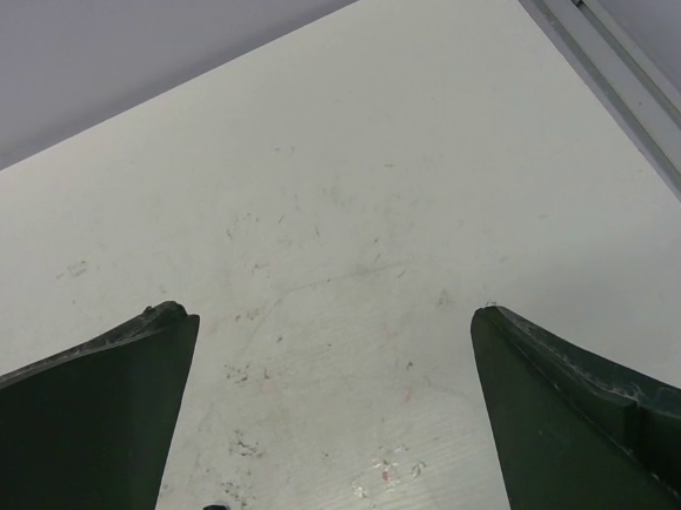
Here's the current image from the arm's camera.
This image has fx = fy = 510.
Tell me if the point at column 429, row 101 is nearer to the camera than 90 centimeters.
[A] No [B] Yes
B
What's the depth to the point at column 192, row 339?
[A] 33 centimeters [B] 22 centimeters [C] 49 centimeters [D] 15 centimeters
D
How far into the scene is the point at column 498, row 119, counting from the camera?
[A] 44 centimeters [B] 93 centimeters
A
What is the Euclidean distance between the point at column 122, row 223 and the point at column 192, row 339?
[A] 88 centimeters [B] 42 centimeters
B
